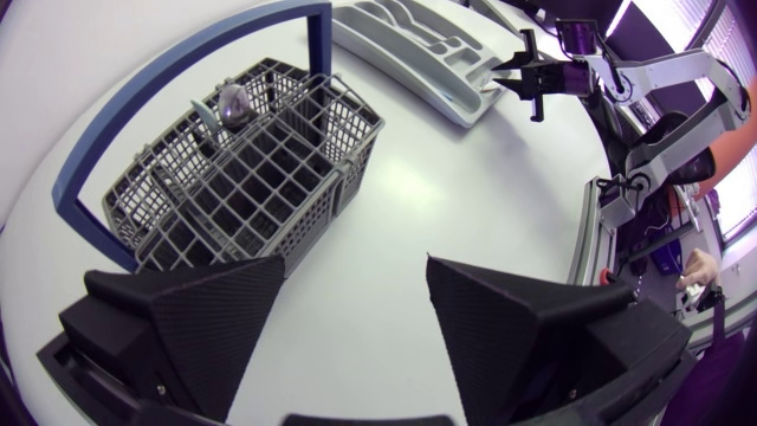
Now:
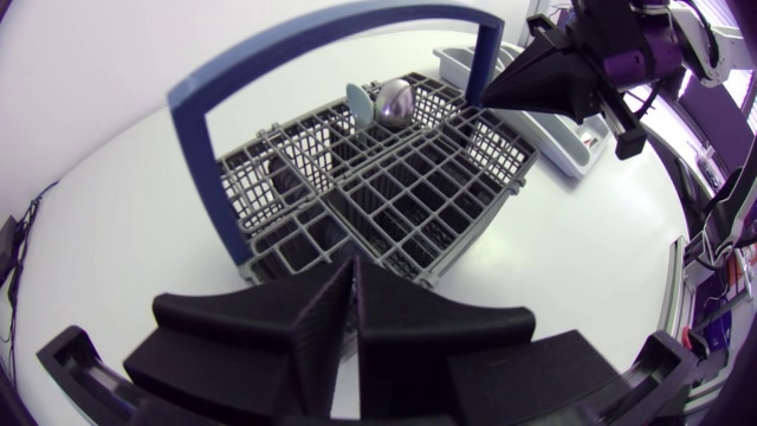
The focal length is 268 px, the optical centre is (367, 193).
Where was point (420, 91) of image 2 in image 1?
[273, 77]
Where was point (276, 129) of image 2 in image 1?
[146, 150]
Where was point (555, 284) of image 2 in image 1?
[437, 235]
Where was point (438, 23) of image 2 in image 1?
out of view
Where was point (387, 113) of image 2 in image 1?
[229, 113]
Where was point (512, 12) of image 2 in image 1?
out of view
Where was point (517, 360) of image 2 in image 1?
on the gripper
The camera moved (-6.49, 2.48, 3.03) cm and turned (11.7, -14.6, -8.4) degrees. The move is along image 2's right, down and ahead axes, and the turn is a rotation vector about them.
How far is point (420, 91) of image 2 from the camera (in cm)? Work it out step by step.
Match in image 1: (273, 77)
Lens distortion: too large to triangulate
Depth ≈ 22.8 cm
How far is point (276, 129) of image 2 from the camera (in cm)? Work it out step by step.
Match in image 1: (146, 150)
Lens distortion: too large to triangulate
Depth ≈ 17.9 cm
